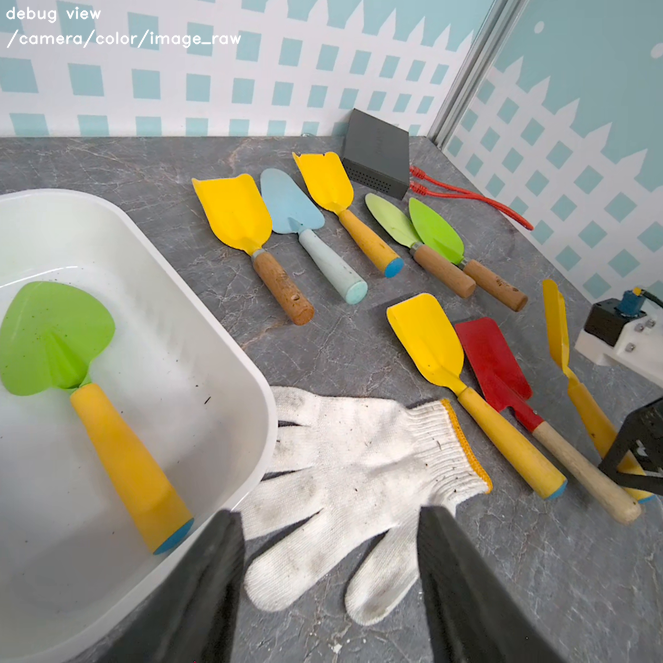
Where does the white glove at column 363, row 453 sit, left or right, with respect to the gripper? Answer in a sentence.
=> In the photo, the white glove at column 363, row 453 is found to the right of the gripper.
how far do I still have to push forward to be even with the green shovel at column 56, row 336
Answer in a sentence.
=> Looking down the gripper's axis, the fingertips are behind the green shovel at column 56, row 336 by 14.6 centimetres.
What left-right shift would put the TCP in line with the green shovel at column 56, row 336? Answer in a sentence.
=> The lateral offset of the green shovel at column 56, row 336 from the gripper fingertips is 17.3 centimetres to the left.
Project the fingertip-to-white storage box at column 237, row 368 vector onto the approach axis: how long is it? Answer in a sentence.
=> To be level with the white storage box at column 237, row 368, the gripper must still advance 13.2 centimetres.
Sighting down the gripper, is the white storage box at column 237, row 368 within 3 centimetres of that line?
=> No
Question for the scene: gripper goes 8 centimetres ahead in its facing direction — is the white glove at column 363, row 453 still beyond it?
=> Yes
